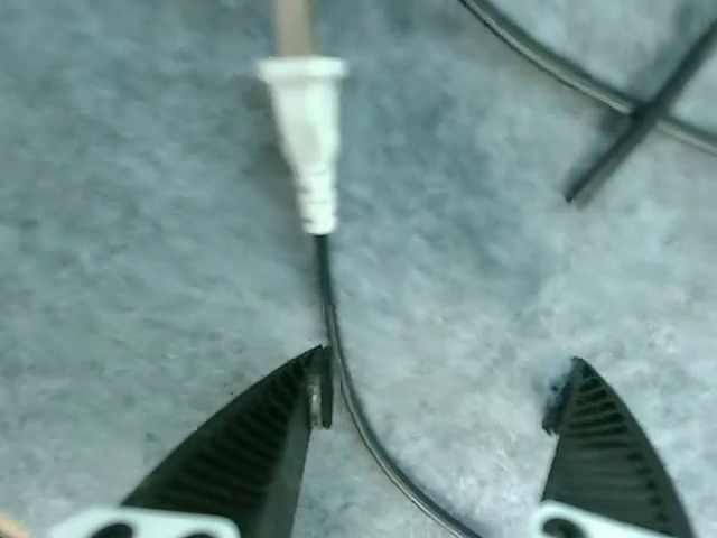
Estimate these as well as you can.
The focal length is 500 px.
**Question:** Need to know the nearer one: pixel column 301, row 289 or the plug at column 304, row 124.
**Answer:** plug at column 304, row 124

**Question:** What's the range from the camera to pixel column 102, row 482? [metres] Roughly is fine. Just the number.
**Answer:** 0.15

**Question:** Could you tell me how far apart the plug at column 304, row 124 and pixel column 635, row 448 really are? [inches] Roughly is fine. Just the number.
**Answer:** 4

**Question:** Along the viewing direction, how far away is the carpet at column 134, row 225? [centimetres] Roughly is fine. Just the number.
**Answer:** 13

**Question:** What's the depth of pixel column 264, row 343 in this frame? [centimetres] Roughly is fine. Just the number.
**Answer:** 14

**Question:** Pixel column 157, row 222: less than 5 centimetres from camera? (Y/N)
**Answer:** N

